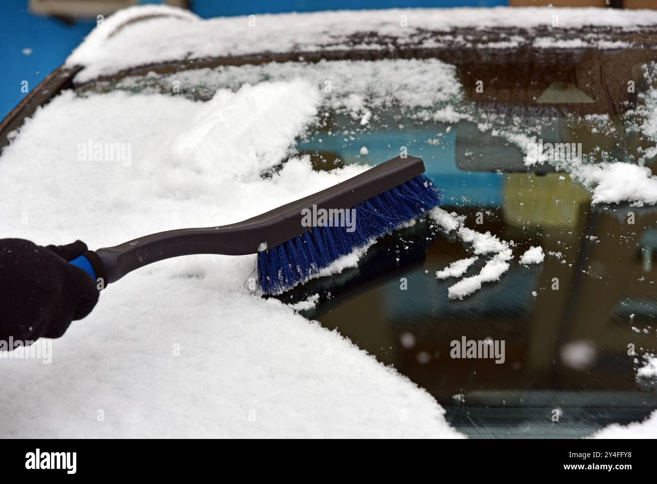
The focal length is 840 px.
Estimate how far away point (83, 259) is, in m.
0.82
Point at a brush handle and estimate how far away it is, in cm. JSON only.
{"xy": [254, 227], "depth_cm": 91.6}
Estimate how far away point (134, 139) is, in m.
1.13
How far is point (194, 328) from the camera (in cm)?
86.8
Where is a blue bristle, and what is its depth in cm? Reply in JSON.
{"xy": [339, 239], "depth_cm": 95.3}
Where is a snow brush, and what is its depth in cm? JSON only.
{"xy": [291, 230], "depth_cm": 93.3}
